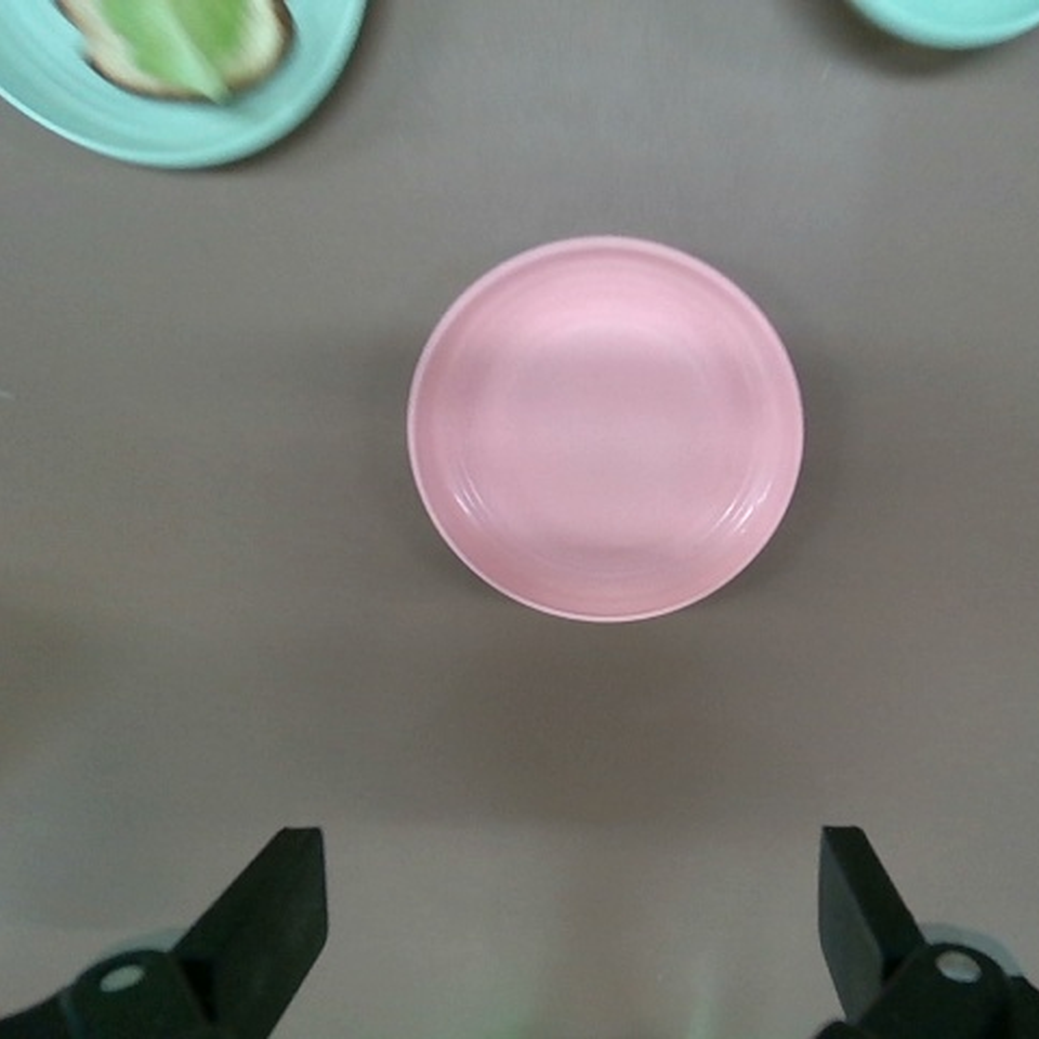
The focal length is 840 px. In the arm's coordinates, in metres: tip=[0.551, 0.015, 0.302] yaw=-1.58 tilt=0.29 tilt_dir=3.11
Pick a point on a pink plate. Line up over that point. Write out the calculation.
Pink plate: pixel (609, 421)
Spot straight below the gripper: (610, 435)
Offset right in the picture ~ 0.000 m
Offset up in the picture ~ 0.008 m
Picture right, in the arm's axes = (cos(yaw), sin(yaw)) = (cos(-1.58), sin(-1.58)) = (-0.009, -1.000)
Picture up, in the arm's axes = (-sin(yaw), cos(yaw)) = (1.000, -0.009)
Move = offset right * picture right + offset up * picture up = 0.000 * (-0.009, -1.000) + 0.008 * (1.000, -0.009) = (0.008, 0.000) m
Target = tip + move = (0.551, 0.015) + (0.008, 0.000) = (0.559, 0.015) m
Length of the move = sqrt(0.008**2 + 0.000**2) = 0.008 m
Lined up already (within 0.02 m)? 0.008 < 0.02, so yes
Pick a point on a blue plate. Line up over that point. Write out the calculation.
Blue plate: pixel (18, 44)
Spot straight below the gripper: (610, 435)
Offset right in the picture ~ -0.261 m
Offset up in the picture ~ 0.185 m
Picture right, in the arm's axes = (cos(yaw), sin(yaw)) = (cos(-1.58), sin(-1.58)) = (-0.009, -1.000)
Picture up, in the arm's axes = (-sin(yaw), cos(yaw)) = (1.000, -0.009)
Move = offset right * picture right + offset up * picture up = -0.261 * (-0.009, -1.000) + 0.185 * (1.000, -0.009) = (0.187, 0.259) m
Target = tip + move = (0.551, 0.015) + (0.187, 0.259) = (0.738, 0.274) m
Length of the move = sqrt(0.187**2 + 0.259**2) = 0.319 m
Lined up already (within 0.02 m)? 0.319 >= 0.02, so no
